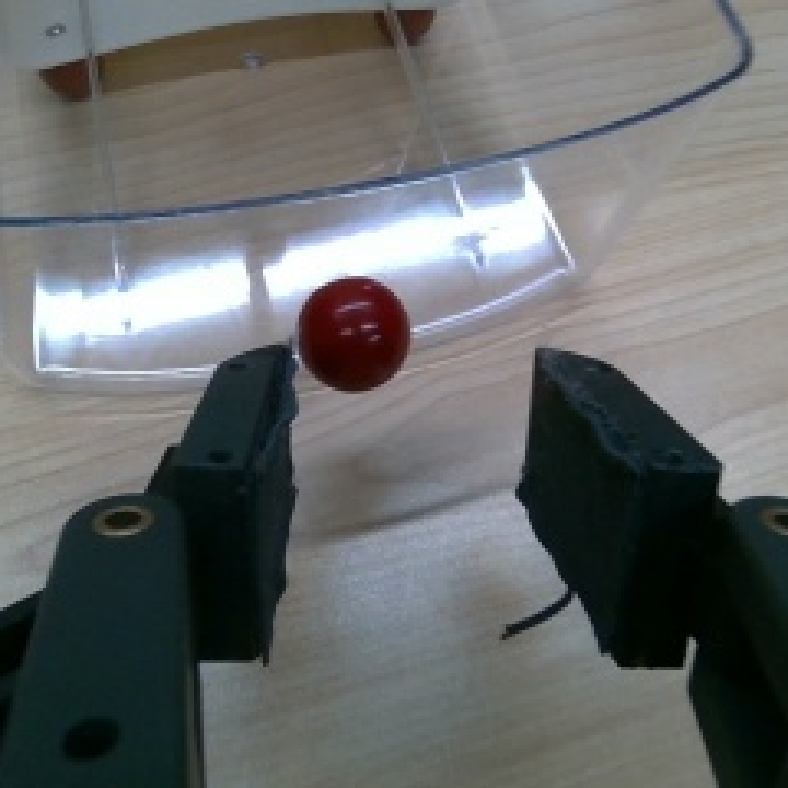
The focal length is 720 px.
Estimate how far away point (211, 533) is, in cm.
7.4
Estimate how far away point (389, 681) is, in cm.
11.4
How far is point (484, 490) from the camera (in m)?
0.131
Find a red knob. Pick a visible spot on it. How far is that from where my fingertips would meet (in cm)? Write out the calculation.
Where the fingertips would meet: at (405, 407), depth ~ 11.2 cm
Red knob: at (352, 329), depth ~ 10.0 cm
Ahead = object depth - fingertip depth = 10.0 - 11.2 = -1.2 cm
Right of the fingertips ~ -0.8 cm
Down from the fingertips ~ -1.1 cm
Total distance = sqrt(ahead**2 + right**2 + down**2) = sqrt((-1.2)**2 + (-0.8)**2 + (-1.1)**2) = 1.8 cm
